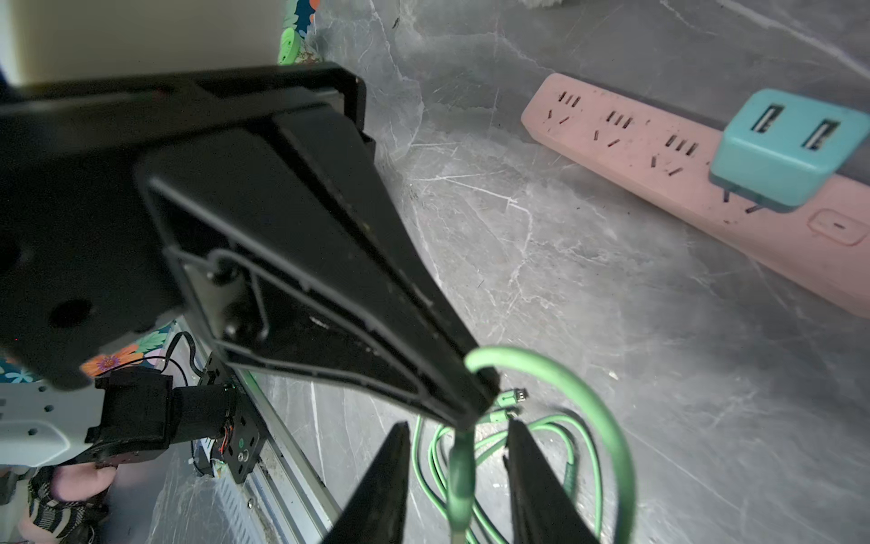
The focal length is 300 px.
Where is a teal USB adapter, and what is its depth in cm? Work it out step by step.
Pixel: (782, 150)
Endpoints: (771, 209), (806, 97)
Size in the image = sqrt((806 - 771)**2 + (209 - 97)**2) = 117 px
Physical size ~ 5.0 cm
Depth = focal length * physical size / size in the image = 300 * 5.0 / 117 = 12.8 cm
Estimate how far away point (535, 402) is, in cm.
22.6
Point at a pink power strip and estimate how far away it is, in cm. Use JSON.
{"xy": [658, 155], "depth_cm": 18.8}
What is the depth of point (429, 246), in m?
0.310
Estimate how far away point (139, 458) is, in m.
0.348
